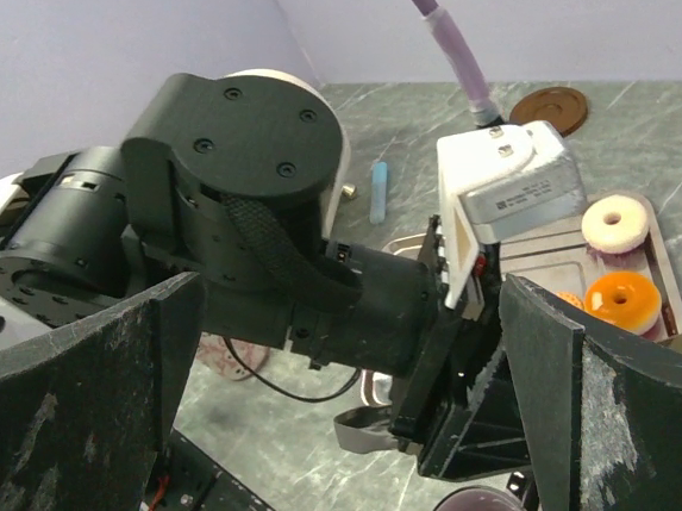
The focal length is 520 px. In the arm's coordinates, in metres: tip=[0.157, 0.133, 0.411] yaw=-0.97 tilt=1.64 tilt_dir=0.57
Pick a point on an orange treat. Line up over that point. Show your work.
Orange treat: at (623, 299)
Going straight down, the gripper lands at: (465, 430)
Error right in the image ≈ 0.107 m
Error up in the image ≈ 0.214 m
Image right, in the arm's axes = (cos(yaw), sin(yaw)) = (cos(-0.97), sin(-0.97)) = (0.565, -0.825)
Image up, in the arm's axes = (-sin(yaw), cos(yaw)) = (0.825, 0.565)
Move = error right * image right + error up * image up = 0.107 * (0.565, -0.825) + 0.214 * (0.825, 0.565) = (0.237, 0.033) m
New position = tip + move = (0.157, 0.133) + (0.237, 0.033) = (0.394, 0.166) m
Distance to move = sqrt(0.237^2 + 0.033^2) = 0.239 m
Lined up before the move (within 0.02 m)? 0.239 >= 0.02, so no
